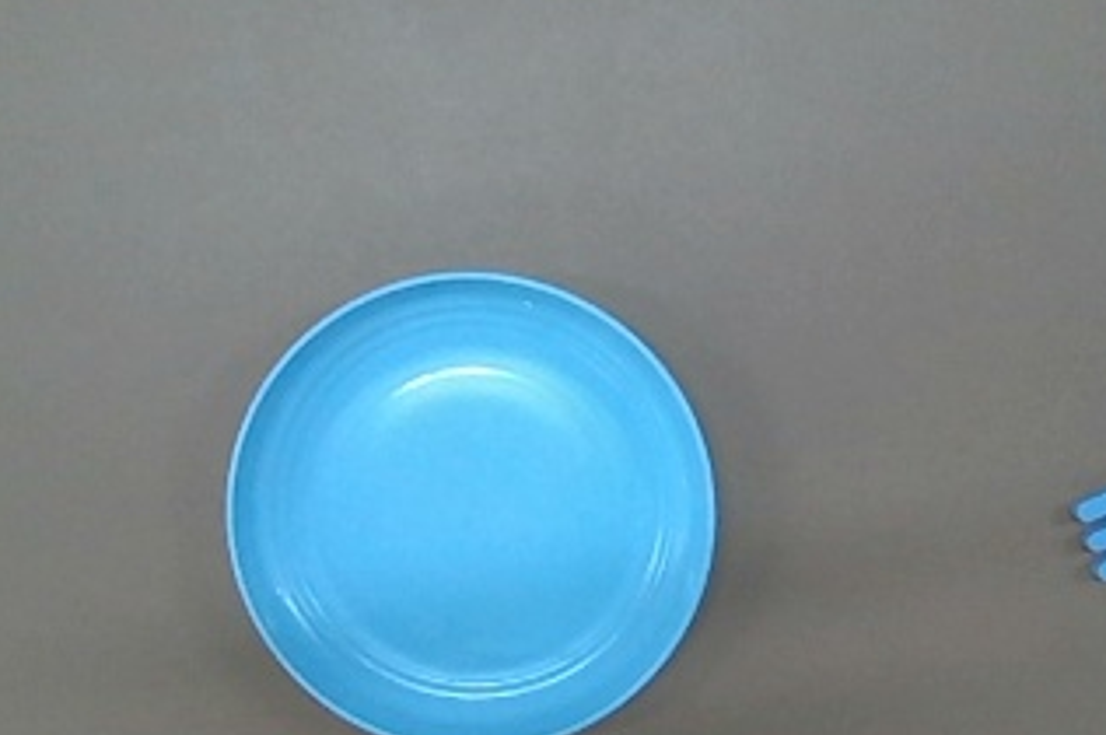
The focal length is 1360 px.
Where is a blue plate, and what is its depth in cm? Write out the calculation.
Position in the image: (467, 512)
Edges: (229, 512), (712, 512)
Size in the image = 712 - 229 = 483 px
Real size ≈ 19.5 cm
Distance = focal length × real size / size in the image = 1360 × 19.5 / 483 = 54.9 cm
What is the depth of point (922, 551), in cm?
57.6
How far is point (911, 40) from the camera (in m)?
0.549
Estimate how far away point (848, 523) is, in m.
0.575
